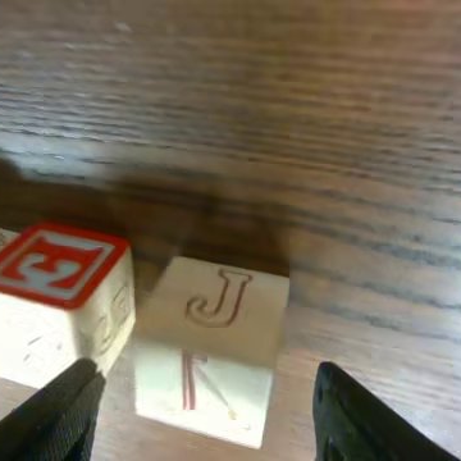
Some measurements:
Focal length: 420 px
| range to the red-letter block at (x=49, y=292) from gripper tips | 0.040 m |
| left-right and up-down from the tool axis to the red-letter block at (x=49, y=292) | 0.034 m left / 0.020 m up |
